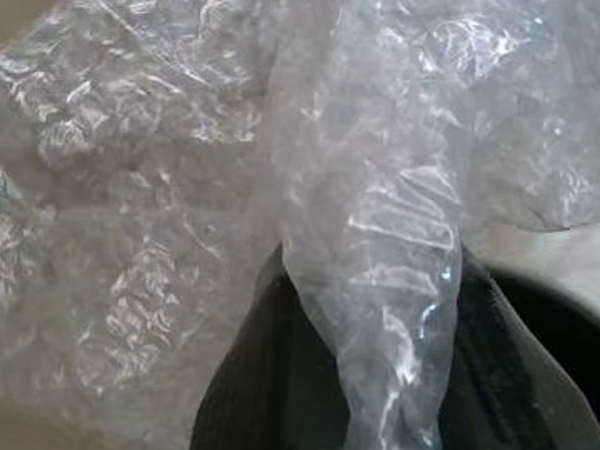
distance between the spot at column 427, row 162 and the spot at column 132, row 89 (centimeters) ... 6.4
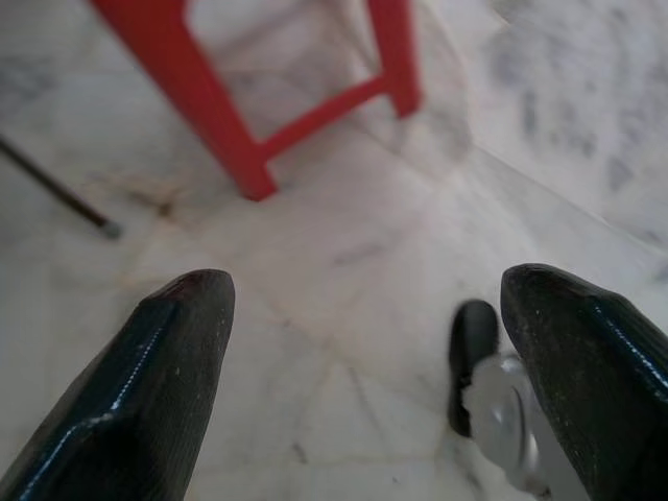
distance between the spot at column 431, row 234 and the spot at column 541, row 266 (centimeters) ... 59.0
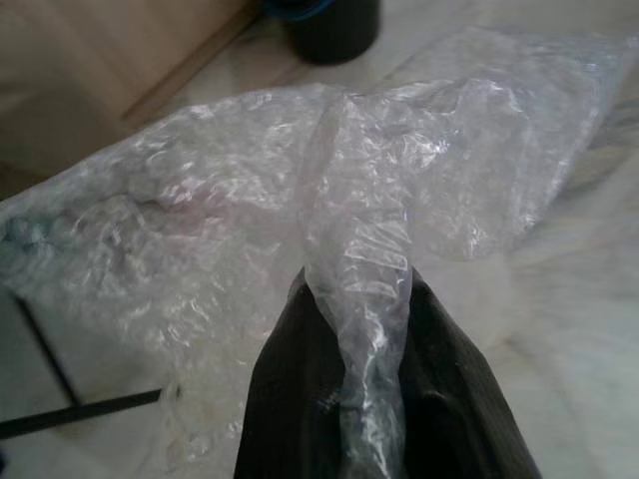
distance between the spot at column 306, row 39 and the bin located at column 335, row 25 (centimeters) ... 7.9
